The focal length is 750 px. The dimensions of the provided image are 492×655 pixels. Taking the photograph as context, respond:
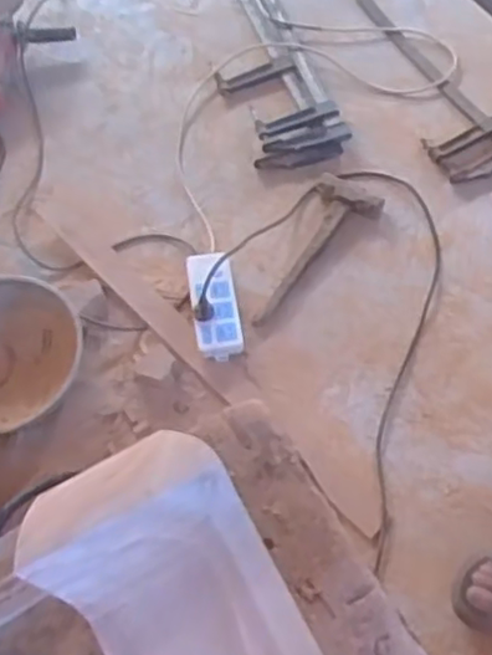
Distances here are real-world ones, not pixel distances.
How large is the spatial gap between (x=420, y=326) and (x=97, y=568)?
1000mm

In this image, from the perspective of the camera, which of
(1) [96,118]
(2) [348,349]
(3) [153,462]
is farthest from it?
(1) [96,118]

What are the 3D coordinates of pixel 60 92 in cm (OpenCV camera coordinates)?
(-40.0, -50.7, 163.1)

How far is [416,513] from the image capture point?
113.9cm

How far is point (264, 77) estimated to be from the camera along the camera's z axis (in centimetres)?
155.1

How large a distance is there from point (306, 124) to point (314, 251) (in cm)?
29.0

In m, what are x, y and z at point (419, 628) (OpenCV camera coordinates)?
(0.243, 0.420, 1.061)

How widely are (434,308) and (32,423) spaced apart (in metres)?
0.70

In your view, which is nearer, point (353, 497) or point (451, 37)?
point (353, 497)

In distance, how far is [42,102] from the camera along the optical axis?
5.384ft

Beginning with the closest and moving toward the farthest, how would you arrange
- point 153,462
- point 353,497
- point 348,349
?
point 153,462
point 353,497
point 348,349

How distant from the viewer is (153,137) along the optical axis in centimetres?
149.3

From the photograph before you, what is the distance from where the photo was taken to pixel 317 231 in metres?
1.37

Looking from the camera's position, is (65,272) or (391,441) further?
(65,272)

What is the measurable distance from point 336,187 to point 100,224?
0.45m

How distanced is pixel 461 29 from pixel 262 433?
1.35 meters

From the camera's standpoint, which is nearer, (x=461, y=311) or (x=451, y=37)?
(x=461, y=311)

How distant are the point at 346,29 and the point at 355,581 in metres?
1.40

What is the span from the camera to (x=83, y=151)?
1482mm

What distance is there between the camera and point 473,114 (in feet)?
4.86

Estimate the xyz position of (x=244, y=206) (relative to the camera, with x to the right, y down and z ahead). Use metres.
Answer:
(-0.003, -0.226, 1.403)

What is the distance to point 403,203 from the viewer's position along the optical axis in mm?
1389

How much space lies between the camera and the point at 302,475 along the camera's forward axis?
1.611 ft
